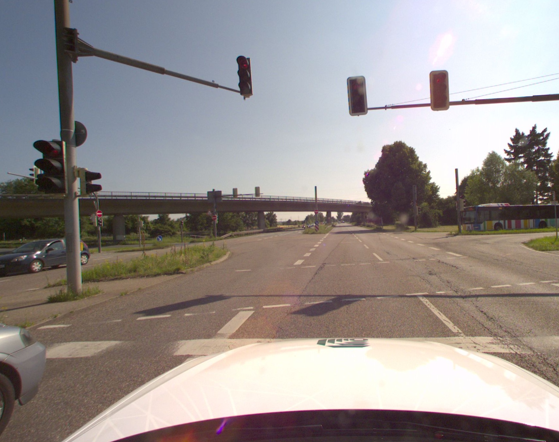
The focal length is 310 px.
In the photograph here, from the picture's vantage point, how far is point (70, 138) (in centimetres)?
800

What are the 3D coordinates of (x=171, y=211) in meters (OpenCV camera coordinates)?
(-18.28, -1.60, 59.61)

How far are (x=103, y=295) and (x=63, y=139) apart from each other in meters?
3.51

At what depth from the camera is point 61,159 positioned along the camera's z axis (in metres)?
7.58

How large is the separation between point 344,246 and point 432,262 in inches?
357

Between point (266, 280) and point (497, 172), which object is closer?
point (266, 280)

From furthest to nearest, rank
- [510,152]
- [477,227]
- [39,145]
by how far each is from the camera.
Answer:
[510,152], [477,227], [39,145]

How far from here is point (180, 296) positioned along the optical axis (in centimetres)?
729

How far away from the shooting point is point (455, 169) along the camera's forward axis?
2770 centimetres

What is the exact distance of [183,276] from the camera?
10.3 m

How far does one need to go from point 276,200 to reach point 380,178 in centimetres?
2769

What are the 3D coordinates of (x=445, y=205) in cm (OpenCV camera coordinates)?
(4170, -383, 7184)

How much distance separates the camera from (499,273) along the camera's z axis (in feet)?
25.0

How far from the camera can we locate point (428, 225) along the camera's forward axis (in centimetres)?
5842

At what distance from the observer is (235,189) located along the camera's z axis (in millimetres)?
43838

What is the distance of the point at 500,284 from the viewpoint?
20.8 feet

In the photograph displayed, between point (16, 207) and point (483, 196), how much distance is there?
62.9m

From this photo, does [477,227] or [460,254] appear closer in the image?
[460,254]

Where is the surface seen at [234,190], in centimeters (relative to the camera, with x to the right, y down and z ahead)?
(-562, -409, 4373)

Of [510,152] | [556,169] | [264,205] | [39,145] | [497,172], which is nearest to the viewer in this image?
[39,145]

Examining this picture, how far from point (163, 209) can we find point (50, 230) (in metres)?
45.3

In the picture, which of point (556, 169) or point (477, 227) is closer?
point (477, 227)

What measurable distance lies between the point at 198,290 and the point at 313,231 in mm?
34698
